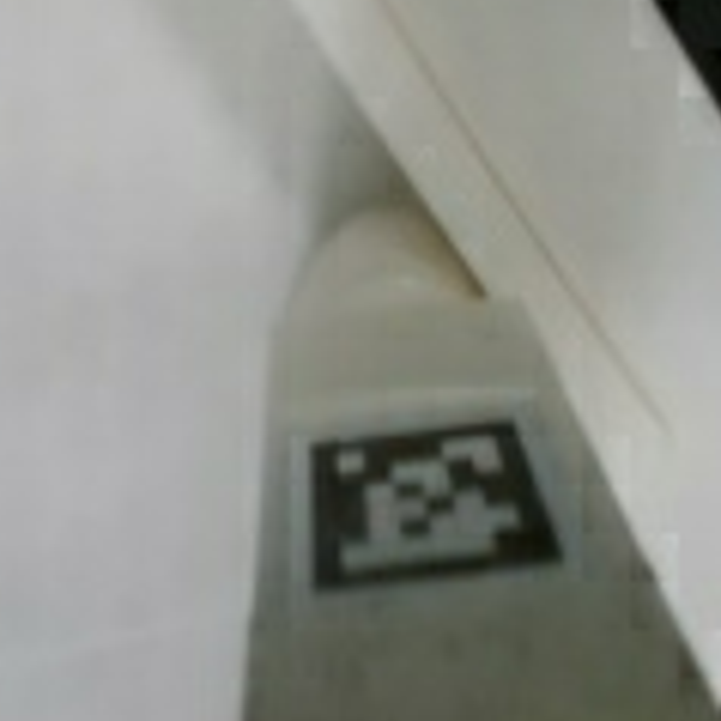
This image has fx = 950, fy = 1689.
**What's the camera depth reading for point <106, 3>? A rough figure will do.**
5 inches

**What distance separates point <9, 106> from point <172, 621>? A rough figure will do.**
2 inches

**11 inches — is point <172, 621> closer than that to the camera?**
Yes

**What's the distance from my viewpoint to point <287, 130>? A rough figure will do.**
6 inches

